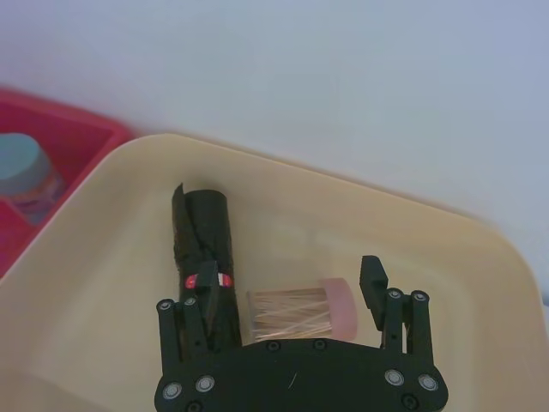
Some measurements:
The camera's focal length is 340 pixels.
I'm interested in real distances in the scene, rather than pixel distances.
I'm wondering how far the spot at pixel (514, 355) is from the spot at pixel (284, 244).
0.203 m
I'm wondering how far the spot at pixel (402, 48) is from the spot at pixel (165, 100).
0.195 m
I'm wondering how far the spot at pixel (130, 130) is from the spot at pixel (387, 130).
0.240 m
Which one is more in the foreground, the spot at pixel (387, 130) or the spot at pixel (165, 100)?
the spot at pixel (387, 130)
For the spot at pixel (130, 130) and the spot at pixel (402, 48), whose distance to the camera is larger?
the spot at pixel (130, 130)
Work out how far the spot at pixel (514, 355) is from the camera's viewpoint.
0.255 m
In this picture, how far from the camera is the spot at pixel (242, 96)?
0.262 m
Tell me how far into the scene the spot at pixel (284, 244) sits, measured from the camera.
0.325 m
